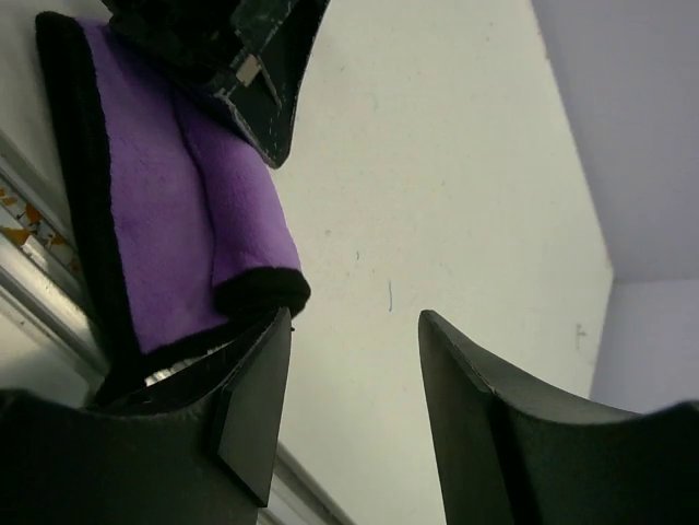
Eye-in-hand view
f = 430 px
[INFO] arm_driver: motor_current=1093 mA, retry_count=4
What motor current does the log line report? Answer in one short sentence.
The log reports a motor current of 1093 mA.
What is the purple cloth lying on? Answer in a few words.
A white, flat surface
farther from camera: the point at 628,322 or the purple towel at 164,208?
point at 628,322
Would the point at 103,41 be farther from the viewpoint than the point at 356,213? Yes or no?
No
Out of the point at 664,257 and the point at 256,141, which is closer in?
point at 256,141
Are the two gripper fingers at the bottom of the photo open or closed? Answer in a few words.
Open, with a gap between them
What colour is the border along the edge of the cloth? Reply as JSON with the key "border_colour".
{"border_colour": "black"}
